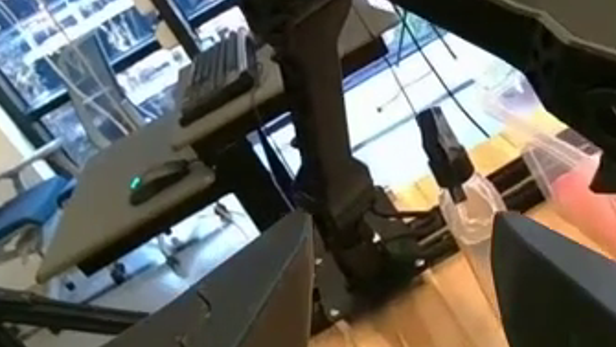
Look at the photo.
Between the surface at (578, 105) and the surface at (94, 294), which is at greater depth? The surface at (94, 294).
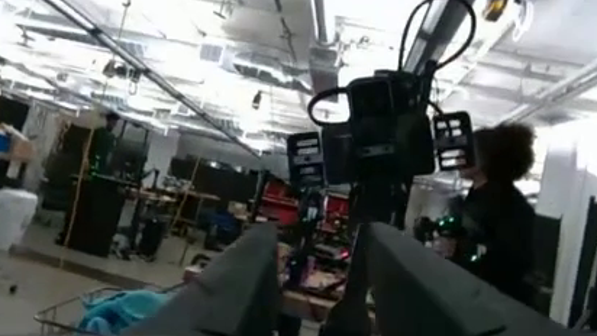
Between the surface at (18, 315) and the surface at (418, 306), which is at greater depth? The surface at (18, 315).
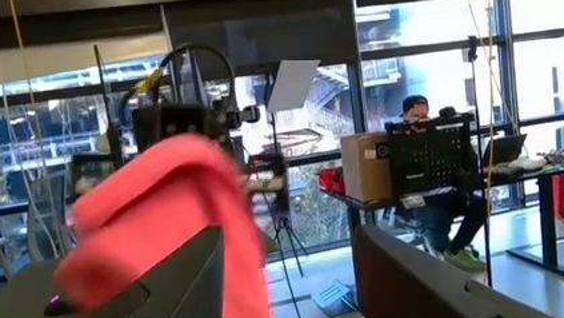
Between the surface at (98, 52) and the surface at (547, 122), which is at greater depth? The surface at (547, 122).
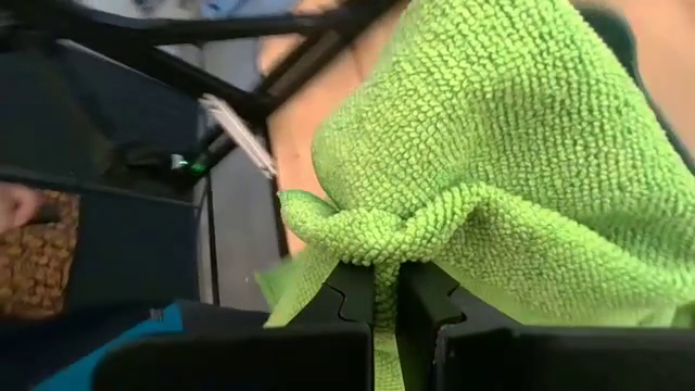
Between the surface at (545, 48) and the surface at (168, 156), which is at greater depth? The surface at (168, 156).
